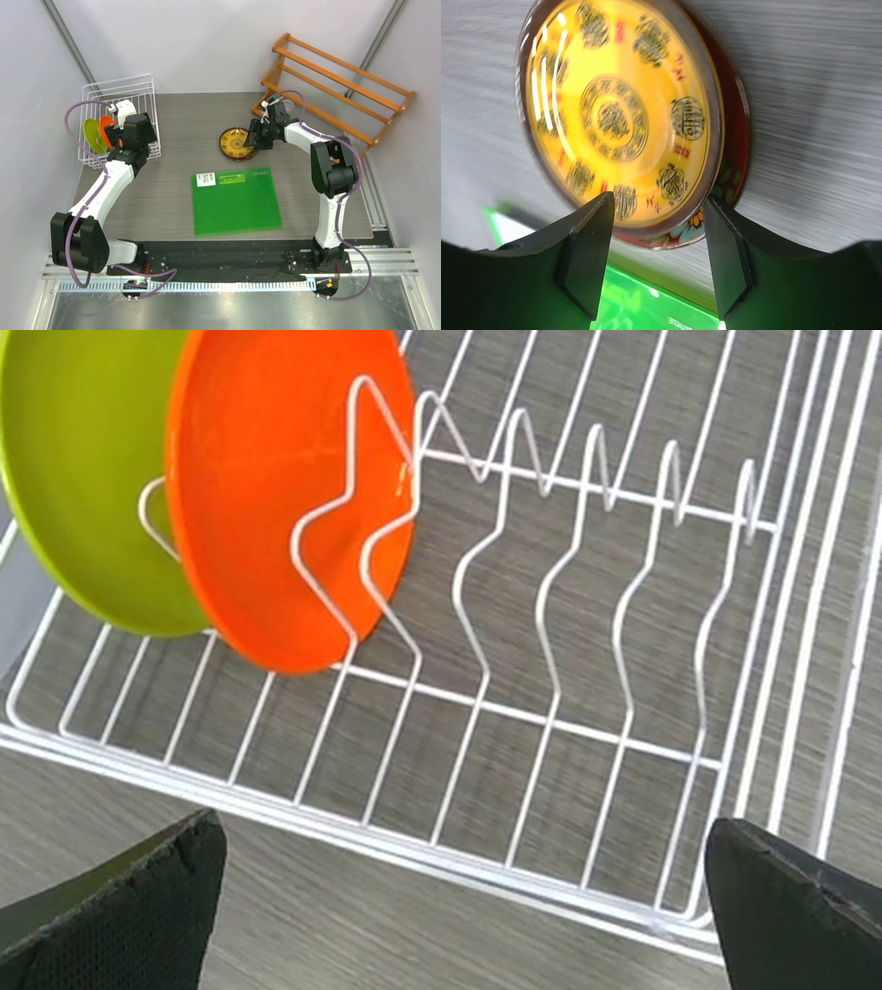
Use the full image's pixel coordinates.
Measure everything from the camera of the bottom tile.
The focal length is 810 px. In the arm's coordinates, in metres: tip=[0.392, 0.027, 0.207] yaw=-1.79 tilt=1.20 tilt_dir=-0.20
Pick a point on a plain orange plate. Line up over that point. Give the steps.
Plain orange plate: at (275, 447)
Spot straight below the gripper: (502, 925)
Offset right in the picture ≈ -0.078 m
Offset up in the picture ≈ 0.161 m
Picture right, in the arm's axes = (cos(yaw), sin(yaw)) = (cos(-1.79), sin(-1.79)) = (-0.217, -0.976)
Picture up, in the arm's axes = (-sin(yaw), cos(yaw)) = (0.976, -0.217)
Move = offset right * picture right + offset up * picture up = -0.078 * (-0.217, -0.976) + 0.161 * (0.976, -0.217) = (0.174, 0.041) m
Goal = tip + move = (0.392, 0.027) + (0.174, 0.041) = (0.566, 0.068) m
Distance to move = sqrt(0.174^2 + 0.041^2) = 0.179 m
Lined up to begin with (within 0.02 m)? 0.179 >= 0.02, so no
